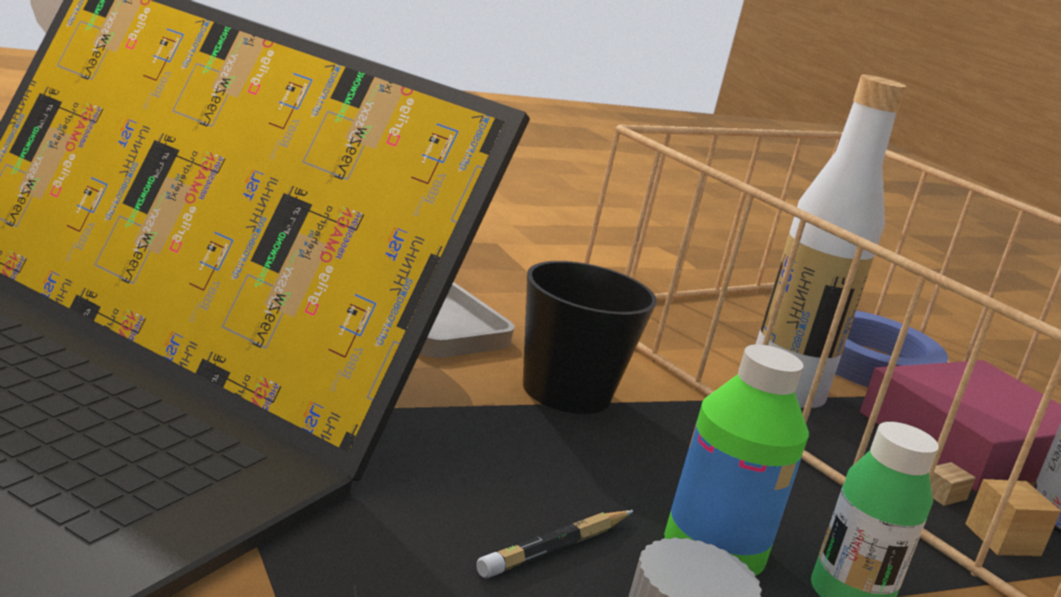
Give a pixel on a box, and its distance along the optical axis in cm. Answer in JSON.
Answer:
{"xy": [978, 419], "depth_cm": 77.0}

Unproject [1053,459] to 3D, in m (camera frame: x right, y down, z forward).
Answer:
(0.329, 0.102, 0.726)

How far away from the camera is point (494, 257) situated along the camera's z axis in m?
0.982

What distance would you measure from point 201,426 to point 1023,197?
153.25 inches

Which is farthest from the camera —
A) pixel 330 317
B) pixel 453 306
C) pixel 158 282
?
pixel 453 306

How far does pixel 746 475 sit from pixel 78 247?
0.414 meters

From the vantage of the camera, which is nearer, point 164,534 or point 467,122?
point 164,534

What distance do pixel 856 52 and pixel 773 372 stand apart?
4585 millimetres

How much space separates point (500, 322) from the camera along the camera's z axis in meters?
0.826

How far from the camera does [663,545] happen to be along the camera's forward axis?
22.33 inches

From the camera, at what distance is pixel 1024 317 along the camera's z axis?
2.023 ft

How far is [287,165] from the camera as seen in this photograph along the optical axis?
0.655 metres

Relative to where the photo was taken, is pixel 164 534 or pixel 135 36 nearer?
pixel 164 534

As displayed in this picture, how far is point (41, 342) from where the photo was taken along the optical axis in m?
0.653

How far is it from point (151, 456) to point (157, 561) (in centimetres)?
8.7

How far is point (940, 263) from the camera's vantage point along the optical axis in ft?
4.146

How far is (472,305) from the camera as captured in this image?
850mm

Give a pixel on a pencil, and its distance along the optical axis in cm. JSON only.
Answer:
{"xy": [547, 543], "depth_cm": 57.7}

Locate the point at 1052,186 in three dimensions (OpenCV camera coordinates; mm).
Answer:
(1755, -375, 3876)
